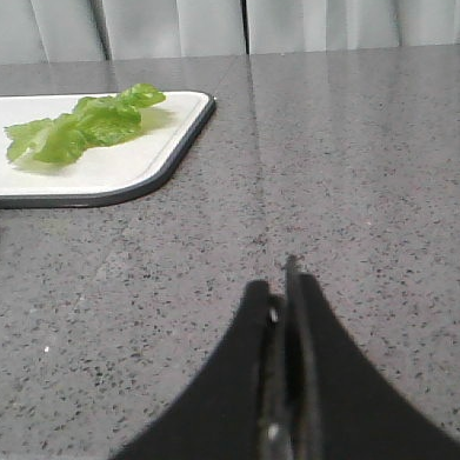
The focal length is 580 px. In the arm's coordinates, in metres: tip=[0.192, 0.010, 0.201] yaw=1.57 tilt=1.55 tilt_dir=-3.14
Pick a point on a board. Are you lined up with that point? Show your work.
Board: at (77, 172)
Spot straight below the gripper: below the image
Gap right in the image ≈ -0.156 m
Gap up in the image ≈ 0.297 m
Image right, in the arm's axes = (cos(yaw), sin(yaw)) = (cos(1.57), sin(1.57)) = (0.001, 1.000)
Image up, in the arm's axes = (-sin(yaw), cos(yaw)) = (-1.000, 0.001)
Move = gap right × image right + gap up × image up = -0.156 × (0.001, 1.000) + 0.297 × (-1.000, 0.001) = (-0.297, -0.156) m
New position = tip + move = (0.192, 0.010) + (-0.297, -0.156) = (-0.105, -0.146) m
Length of the move = √((-0.297)² + (-0.156)²) = 0.335 m
Lined up (within 0.02 m)? 0.335 ≥ 0.02, so no
